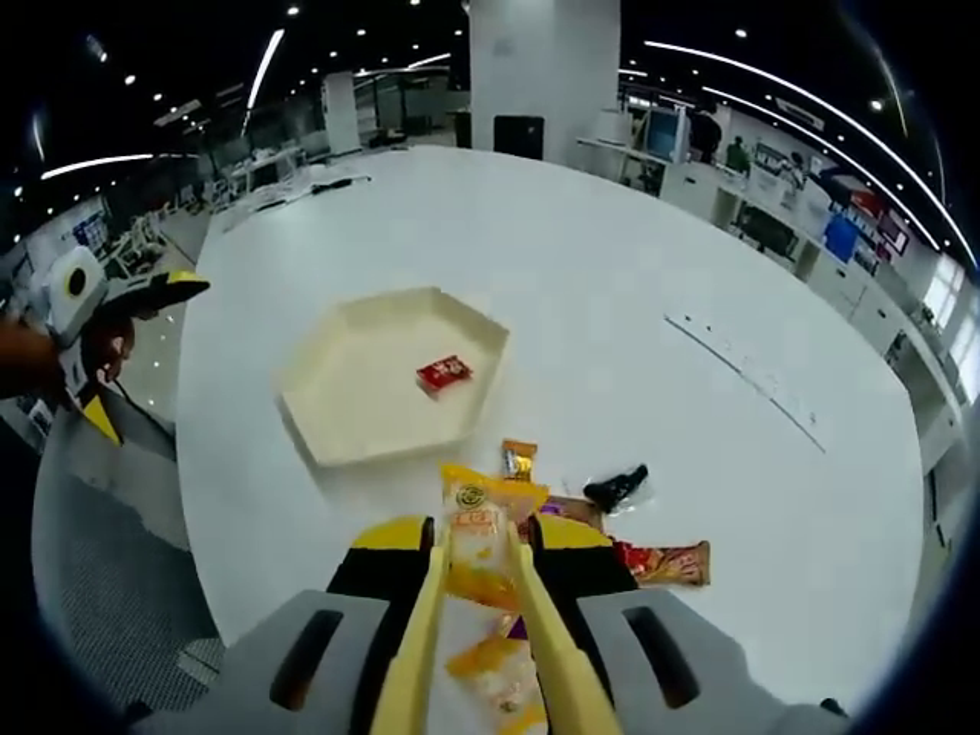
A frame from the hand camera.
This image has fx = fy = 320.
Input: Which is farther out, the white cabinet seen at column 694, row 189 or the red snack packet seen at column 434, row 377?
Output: the white cabinet
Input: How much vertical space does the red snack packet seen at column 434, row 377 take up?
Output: ~0.7 inches
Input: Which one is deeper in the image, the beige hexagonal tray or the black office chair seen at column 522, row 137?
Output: the black office chair
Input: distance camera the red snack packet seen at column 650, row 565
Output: ~6.7 inches
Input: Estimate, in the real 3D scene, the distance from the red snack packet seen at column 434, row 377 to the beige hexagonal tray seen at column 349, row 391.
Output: ~3.3 inches
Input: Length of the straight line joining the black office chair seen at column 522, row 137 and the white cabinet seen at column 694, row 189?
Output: ~55.1 inches
